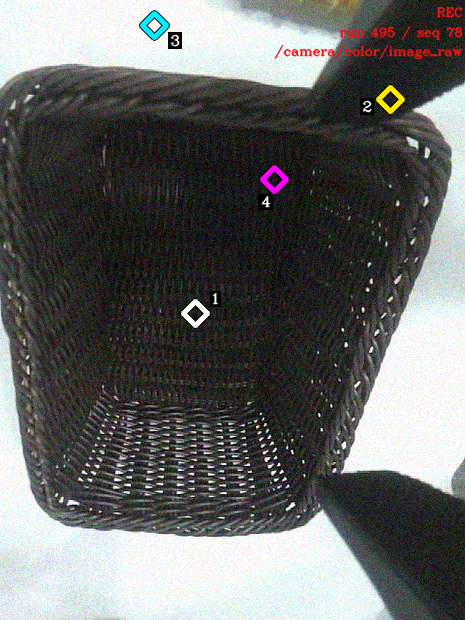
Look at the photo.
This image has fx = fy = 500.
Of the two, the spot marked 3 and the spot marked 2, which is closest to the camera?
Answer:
spot marked 2
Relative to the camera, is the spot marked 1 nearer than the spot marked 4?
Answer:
No.
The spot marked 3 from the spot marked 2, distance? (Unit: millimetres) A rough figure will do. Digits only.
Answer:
216
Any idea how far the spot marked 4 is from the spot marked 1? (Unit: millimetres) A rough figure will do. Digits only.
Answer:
110
